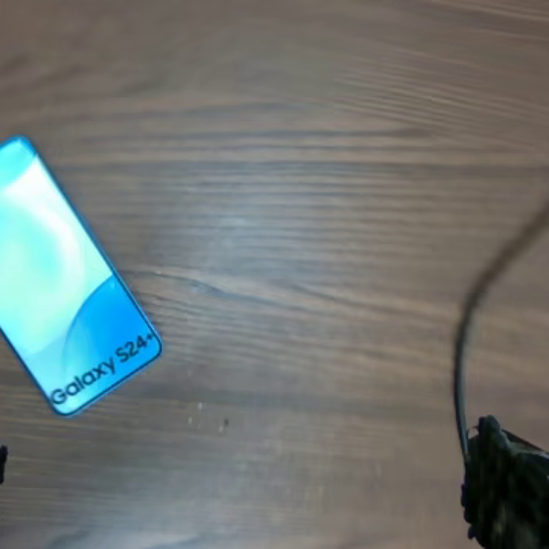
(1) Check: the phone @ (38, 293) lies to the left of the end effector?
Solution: yes
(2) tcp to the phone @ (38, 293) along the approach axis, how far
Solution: Still 0.187 meters.
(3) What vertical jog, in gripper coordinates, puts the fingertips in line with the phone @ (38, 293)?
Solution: It's 0.066 meters down in the gripper's frame.
